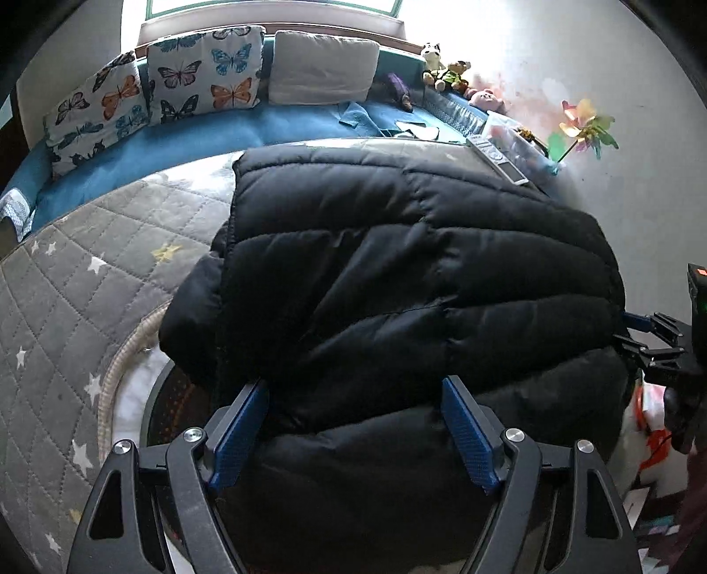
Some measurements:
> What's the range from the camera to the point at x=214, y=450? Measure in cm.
It's 6.7 centimetres away.
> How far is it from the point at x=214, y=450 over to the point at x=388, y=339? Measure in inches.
Just about 3.2 inches.
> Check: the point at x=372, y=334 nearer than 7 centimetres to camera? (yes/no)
no
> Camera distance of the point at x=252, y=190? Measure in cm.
14.0 centimetres.
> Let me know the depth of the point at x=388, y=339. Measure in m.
Somewhere near 0.116 metres.
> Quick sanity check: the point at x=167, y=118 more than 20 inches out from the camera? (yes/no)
yes
